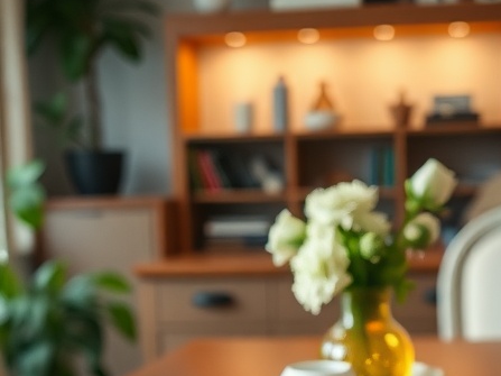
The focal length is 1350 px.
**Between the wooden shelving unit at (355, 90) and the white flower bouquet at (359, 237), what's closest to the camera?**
the white flower bouquet

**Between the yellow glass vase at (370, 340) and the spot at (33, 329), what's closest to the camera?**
the yellow glass vase at (370, 340)

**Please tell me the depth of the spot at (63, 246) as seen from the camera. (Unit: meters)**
3.833 m

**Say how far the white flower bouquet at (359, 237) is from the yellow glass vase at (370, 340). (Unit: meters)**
0.161 m

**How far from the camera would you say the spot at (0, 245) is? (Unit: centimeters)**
378.9 cm

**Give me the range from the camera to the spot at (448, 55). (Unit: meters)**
3.979 m

